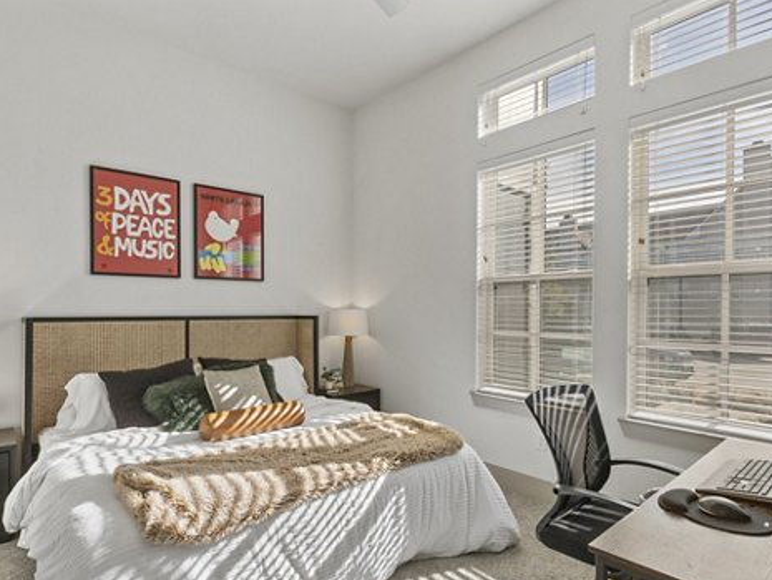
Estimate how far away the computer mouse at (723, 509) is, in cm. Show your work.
Edges: (696, 503), (749, 514)
True size ~ 13.9 cm
Size in pixels = sqrt((749 - 696)**2 + (514 - 503)**2) = 54 px
Focal length ~ 480 px
Distance from the camera = focal length * true size / size in pixels = 480 * 13.9 / 54 = 123.6 cm
